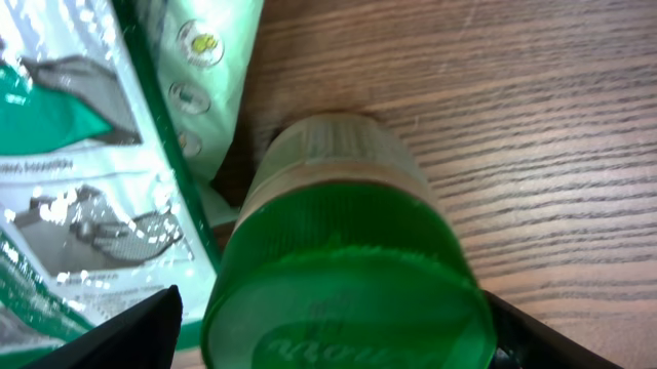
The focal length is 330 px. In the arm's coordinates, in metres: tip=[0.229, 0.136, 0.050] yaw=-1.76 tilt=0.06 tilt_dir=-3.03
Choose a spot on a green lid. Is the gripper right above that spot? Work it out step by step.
Green lid: pixel (347, 292)
Spot straight below the gripper: (323, 195)
Error right in the picture ≈ 0.004 m
Error up in the picture ≈ 0.027 m (measured in the arm's xy plane; from this camera angle, the point appears below the landing spot)
Picture right, in the arm's axes = (cos(yaw), sin(yaw)) = (cos(-1.76), sin(-1.76)) = (-0.188, -0.982)
Picture up, in the arm's axes = (-sin(yaw), cos(yaw)) = (0.982, -0.188)
Move = error right · picture right + error up · picture up = 0.004 · (-0.188, -0.982) + 0.027 · (0.982, -0.188) = (0.026, -0.009) m
Target = tip + move = (0.229, 0.136) + (0.026, -0.009) = (0.255, 0.127) m
Distance to move = √(0.026² + (-0.009)²) = 0.028 m
Lined up (within 0.02 m)? 0.028 ≥ 0.02, so no
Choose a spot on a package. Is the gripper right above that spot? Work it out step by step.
Package: pixel (106, 235)
Spot straight below the gripper: (323, 195)
Error right in the picture ≈ -0.072 m
Error up in the picture ≈ 0.009 m (measured in the arm's xy plane; from this camera angle, the point appears below the landing spot)
Picture right, in the arm's axes = (cos(yaw), sin(yaw)) = (cos(-1.76), sin(-1.76)) = (-0.188, -0.982)
Picture up, in the arm's axes = (-sin(yaw), cos(yaw)) = (0.982, -0.188)
Move = error right · picture right + error up · picture up = -0.072 · (-0.188, -0.982) + 0.009 · (0.982, -0.188) = (0.022, 0.069) m
Target = tip + move = (0.229, 0.136) + (0.022, 0.069) = (0.251, 0.205) m
Distance to move = √(0.022² + 0.069²) = 0.072 m
Lined up (within 0.02 m)? 0.072 ≥ 0.02, so no
